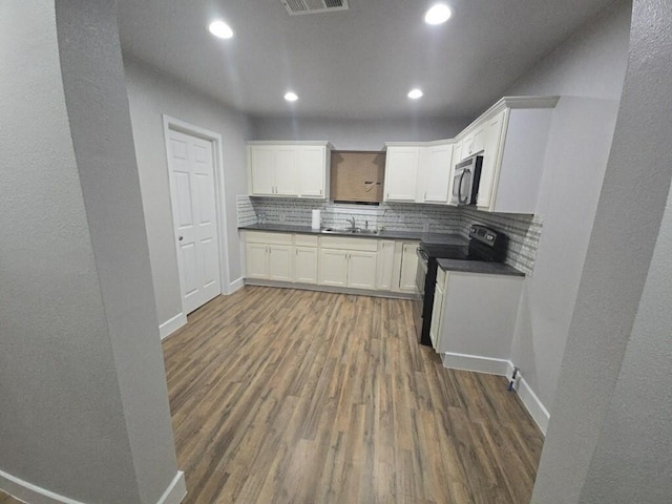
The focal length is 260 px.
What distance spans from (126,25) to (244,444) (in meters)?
2.82

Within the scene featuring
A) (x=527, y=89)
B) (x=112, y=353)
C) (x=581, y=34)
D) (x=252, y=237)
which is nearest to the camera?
(x=112, y=353)

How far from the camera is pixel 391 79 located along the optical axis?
8.13 feet

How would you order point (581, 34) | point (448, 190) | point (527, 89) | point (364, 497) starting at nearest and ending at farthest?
point (364, 497) < point (581, 34) < point (527, 89) < point (448, 190)

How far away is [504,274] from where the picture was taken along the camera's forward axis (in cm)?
209

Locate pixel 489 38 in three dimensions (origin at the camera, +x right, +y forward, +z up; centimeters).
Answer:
(105, 178, 146)

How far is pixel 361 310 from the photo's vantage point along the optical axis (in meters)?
3.46

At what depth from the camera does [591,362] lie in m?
0.67

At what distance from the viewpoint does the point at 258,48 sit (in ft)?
6.61

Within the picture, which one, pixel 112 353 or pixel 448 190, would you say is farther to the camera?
pixel 448 190

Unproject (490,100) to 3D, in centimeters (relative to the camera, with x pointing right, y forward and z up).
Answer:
(177, 297, 173)

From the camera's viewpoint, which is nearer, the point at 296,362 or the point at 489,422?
the point at 489,422

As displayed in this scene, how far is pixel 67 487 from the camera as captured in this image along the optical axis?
1148mm

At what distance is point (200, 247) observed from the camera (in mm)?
3277

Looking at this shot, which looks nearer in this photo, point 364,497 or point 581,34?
point 364,497

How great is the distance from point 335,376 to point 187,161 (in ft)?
9.09

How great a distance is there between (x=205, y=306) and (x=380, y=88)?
332 centimetres

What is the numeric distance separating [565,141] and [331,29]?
1722mm

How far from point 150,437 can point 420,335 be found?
7.64 feet

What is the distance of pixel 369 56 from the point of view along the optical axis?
2.08 m

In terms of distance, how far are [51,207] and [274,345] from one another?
2.07 m

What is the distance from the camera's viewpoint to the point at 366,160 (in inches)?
163

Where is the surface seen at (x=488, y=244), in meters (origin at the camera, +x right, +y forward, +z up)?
(1.42, 2.43, 0.07)
